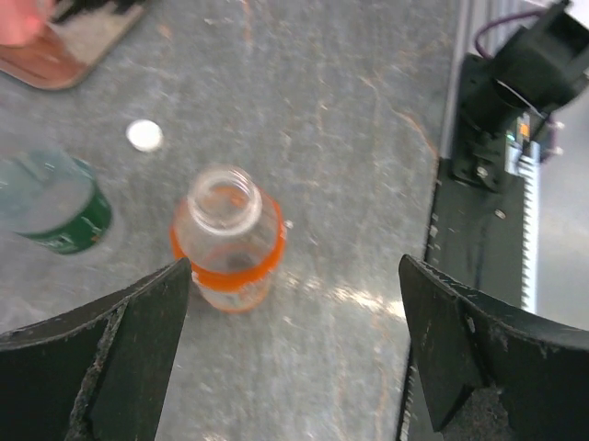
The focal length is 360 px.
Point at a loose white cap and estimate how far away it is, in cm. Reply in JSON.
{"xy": [144, 135], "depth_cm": 38.4}
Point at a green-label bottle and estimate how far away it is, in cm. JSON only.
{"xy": [55, 207], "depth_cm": 23.2}
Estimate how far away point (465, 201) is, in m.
0.422
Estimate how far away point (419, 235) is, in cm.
40.2
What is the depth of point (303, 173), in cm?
40.6
